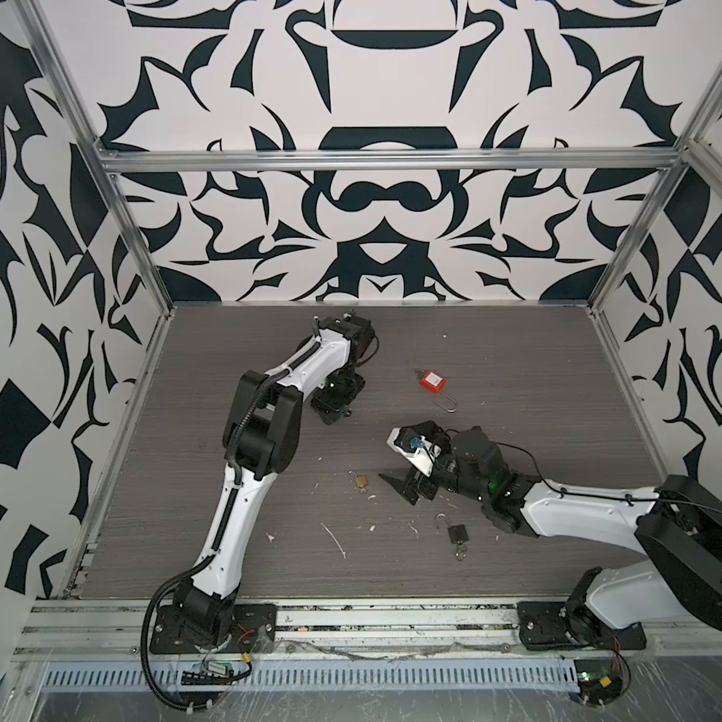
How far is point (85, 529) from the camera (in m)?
0.907
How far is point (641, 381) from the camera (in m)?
1.114
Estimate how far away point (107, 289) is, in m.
1.021
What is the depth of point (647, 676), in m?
0.718
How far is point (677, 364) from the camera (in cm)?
97.5
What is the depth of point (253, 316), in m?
1.241
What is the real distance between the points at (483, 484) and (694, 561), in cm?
26.8
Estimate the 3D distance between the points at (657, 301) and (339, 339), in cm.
78.0
